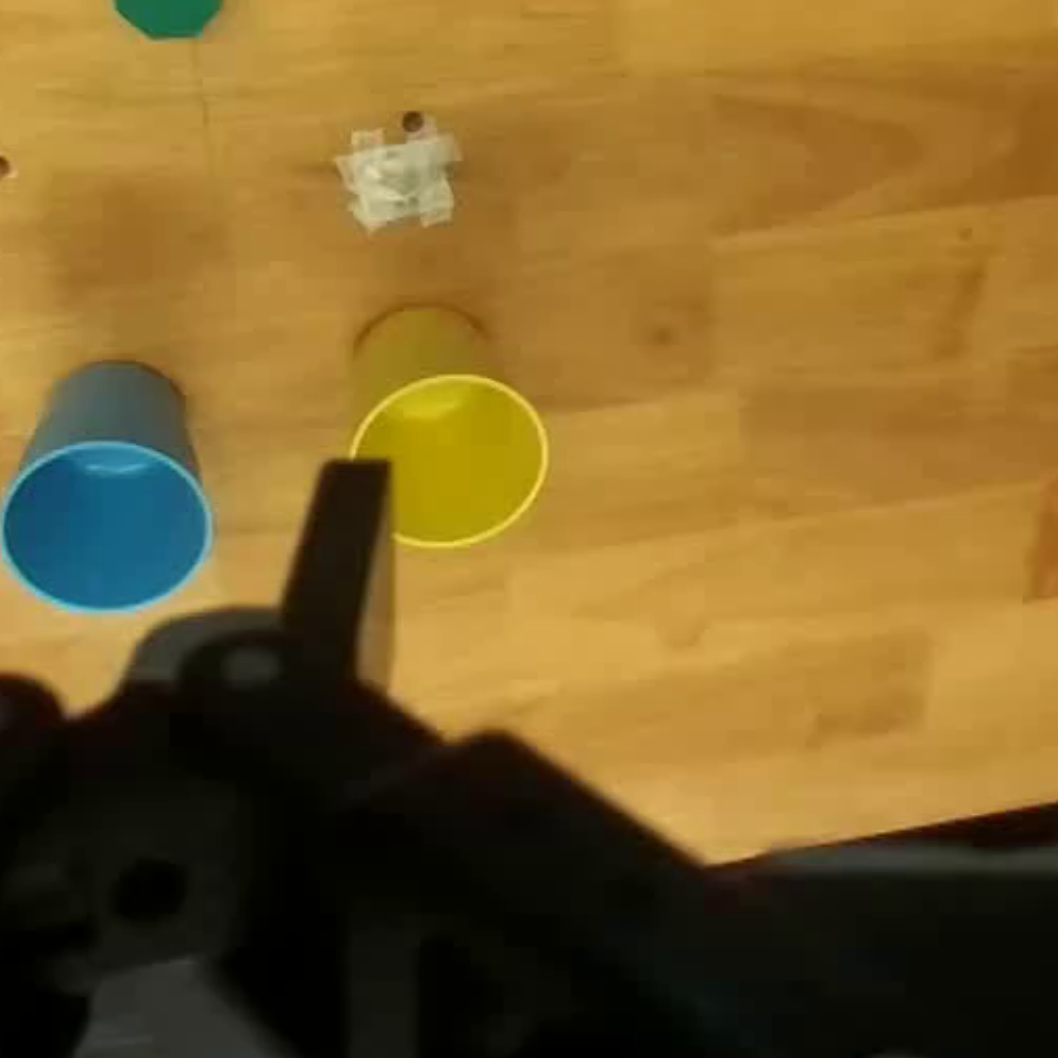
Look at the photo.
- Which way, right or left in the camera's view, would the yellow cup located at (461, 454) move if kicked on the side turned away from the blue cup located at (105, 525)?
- Left.
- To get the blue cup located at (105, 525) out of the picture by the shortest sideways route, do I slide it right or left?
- Left.
